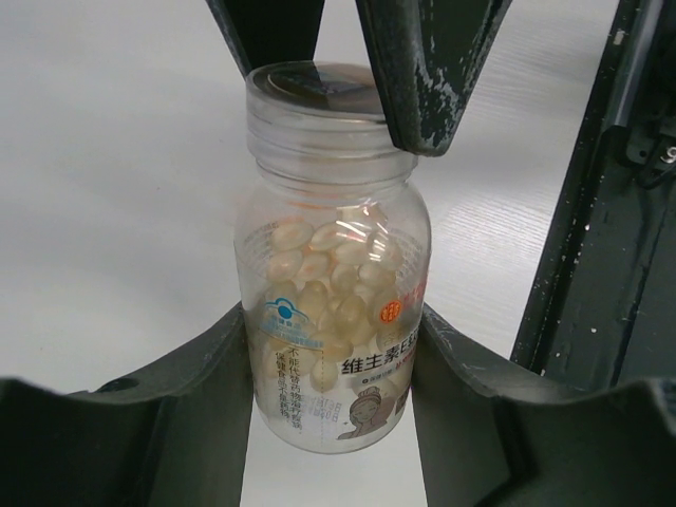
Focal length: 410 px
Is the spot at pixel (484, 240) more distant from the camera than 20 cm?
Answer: Yes
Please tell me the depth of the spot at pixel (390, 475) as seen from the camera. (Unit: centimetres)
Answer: Approximately 35.7 cm
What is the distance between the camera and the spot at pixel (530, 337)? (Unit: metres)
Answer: Approximately 0.361 m
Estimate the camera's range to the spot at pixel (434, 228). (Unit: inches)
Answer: Approximately 14.7 in
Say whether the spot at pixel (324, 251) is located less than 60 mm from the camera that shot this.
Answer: No
